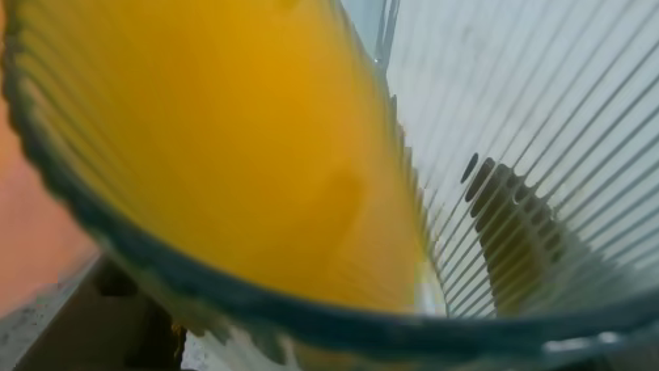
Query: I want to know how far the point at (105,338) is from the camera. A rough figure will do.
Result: 7 centimetres
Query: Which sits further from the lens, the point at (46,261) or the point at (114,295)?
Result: the point at (46,261)
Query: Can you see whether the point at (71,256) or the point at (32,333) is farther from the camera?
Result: the point at (32,333)
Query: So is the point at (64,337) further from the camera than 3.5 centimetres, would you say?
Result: yes
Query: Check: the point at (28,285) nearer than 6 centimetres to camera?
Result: no
